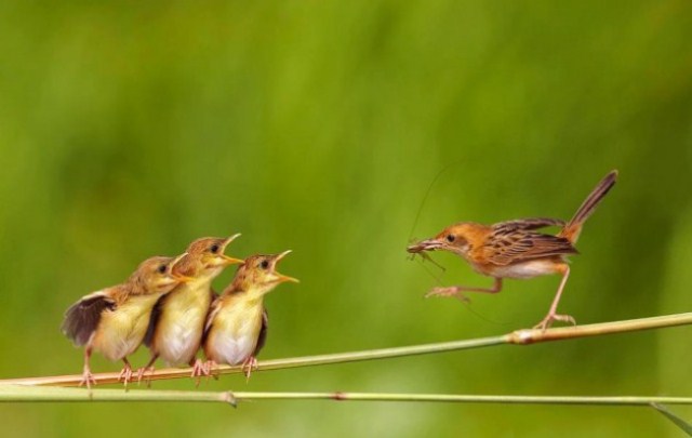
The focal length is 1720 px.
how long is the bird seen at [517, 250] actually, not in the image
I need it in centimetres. Around 9.7 cm.
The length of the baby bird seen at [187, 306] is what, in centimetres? Around 7.2 cm.
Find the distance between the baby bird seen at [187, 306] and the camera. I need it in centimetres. Around 78.0 cm.
